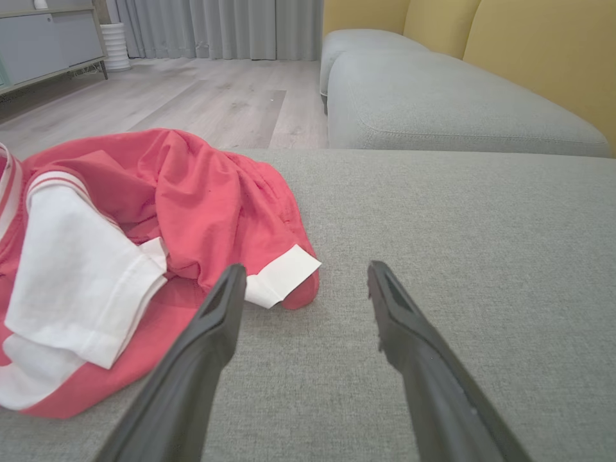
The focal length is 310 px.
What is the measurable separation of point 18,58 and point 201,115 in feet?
3.668

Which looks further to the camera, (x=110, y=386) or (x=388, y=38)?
(x=388, y=38)

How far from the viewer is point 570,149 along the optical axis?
634 mm

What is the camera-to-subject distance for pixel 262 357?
179 mm

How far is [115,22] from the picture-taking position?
3031mm

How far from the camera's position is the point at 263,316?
0.199 meters

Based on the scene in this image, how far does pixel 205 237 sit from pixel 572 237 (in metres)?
0.298

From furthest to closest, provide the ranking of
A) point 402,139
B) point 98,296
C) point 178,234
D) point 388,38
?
point 388,38 → point 402,139 → point 178,234 → point 98,296

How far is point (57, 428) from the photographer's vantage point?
0.487 ft

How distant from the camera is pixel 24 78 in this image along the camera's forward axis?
1.796m

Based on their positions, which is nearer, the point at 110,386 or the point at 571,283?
the point at 110,386

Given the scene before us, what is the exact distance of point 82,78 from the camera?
263.1 centimetres

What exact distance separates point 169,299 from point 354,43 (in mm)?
1831

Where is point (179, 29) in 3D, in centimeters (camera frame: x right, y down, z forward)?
(-135.9, -213.9, 334.5)

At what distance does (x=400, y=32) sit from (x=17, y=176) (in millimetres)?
2870

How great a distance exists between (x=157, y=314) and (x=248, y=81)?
2720 mm

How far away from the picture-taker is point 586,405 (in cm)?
15.8

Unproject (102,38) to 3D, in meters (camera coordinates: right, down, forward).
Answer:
(-1.669, -1.564, 2.519)

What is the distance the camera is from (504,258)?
240mm

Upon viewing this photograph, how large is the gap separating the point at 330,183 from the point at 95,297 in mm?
238

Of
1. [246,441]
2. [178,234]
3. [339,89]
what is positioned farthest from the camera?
[339,89]

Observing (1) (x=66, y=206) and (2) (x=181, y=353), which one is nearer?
(2) (x=181, y=353)

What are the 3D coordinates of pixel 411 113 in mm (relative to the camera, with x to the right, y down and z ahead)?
(215, -244, 663)
